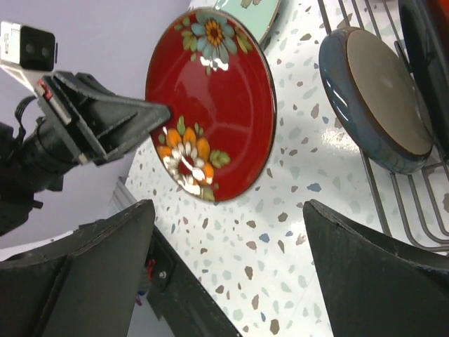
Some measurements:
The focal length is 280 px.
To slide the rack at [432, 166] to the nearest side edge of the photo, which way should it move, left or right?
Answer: Right.
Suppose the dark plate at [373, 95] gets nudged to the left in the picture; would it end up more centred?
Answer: Yes.
